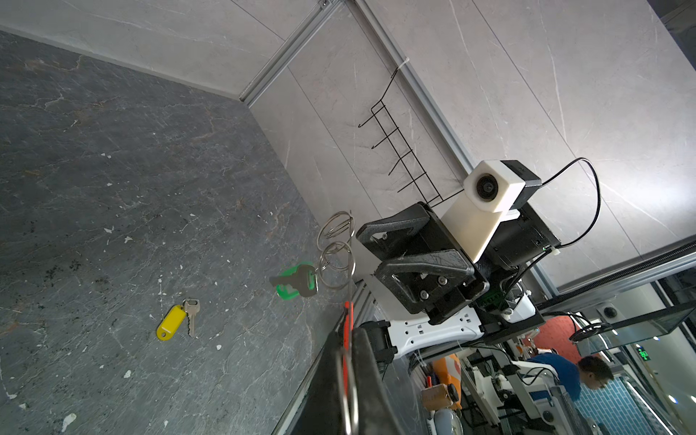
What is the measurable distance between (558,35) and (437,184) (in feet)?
1.41

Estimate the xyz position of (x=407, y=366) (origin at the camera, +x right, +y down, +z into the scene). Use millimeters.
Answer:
(196, 493, 799)

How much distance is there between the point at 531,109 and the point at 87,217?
3.010ft

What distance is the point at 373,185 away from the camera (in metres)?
0.80

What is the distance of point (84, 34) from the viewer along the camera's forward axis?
451mm

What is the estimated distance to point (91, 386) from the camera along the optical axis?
0.26m

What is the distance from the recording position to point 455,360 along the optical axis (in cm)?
91.4

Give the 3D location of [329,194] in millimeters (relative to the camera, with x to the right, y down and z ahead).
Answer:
(-64, -40, 858)

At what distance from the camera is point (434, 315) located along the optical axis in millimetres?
227

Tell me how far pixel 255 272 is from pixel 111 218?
0.810ft

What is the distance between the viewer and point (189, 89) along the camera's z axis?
63.7 centimetres

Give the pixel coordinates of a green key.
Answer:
(298,287)

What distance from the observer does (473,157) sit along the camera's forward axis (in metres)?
0.69

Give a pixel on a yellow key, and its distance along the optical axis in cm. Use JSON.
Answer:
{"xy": [171, 321], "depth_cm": 34.8}

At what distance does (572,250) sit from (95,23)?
1.16 meters

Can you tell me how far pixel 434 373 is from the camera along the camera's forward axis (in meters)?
0.89

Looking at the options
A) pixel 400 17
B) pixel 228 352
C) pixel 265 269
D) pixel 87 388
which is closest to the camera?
pixel 87 388

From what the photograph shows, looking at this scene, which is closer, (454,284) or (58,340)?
(454,284)

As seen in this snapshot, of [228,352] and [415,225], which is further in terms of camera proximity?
[228,352]
